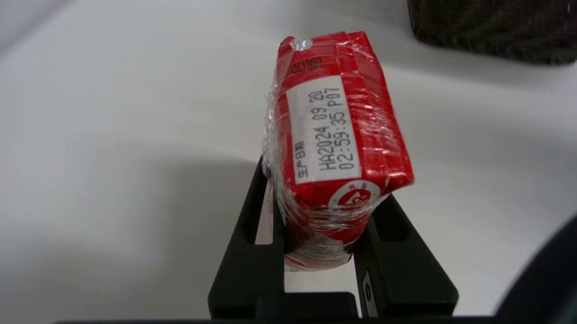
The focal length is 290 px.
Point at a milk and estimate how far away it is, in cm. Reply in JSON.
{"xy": [336, 135], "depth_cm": 7.9}
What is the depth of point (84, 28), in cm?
23.4
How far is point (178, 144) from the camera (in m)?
0.181
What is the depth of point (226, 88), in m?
0.205
